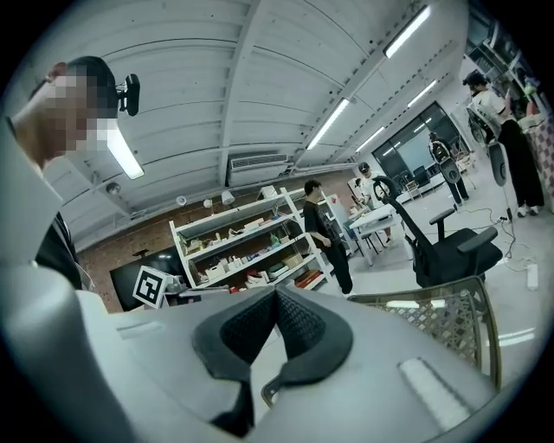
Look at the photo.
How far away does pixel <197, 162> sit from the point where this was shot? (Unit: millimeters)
1937 mm
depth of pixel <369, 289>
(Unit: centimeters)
139.5 cm
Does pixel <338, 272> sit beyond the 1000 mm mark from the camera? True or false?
true
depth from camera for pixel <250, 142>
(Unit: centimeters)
214.1 cm
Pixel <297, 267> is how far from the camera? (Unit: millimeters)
2032 mm
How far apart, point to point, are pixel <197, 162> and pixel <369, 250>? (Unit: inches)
147.1 in
